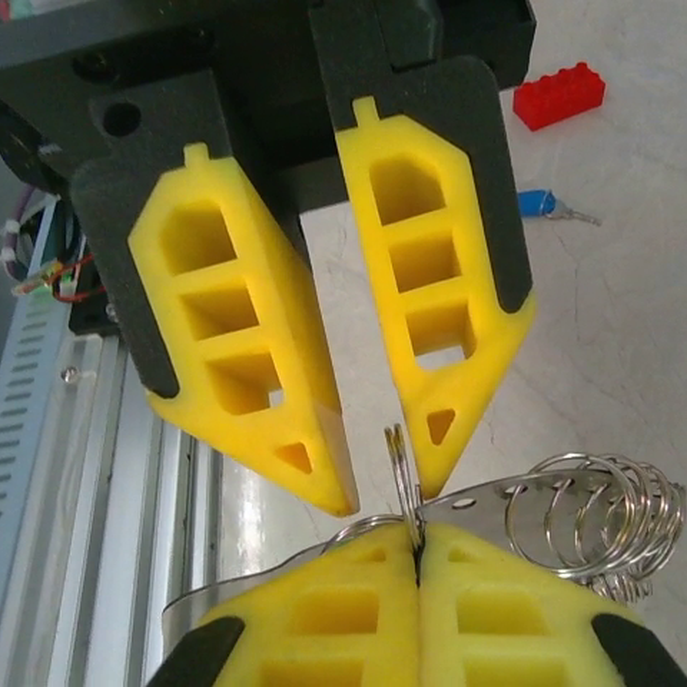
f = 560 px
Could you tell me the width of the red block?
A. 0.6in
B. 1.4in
B
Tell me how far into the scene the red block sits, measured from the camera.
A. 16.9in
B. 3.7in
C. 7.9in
A
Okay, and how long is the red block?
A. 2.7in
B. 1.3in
A
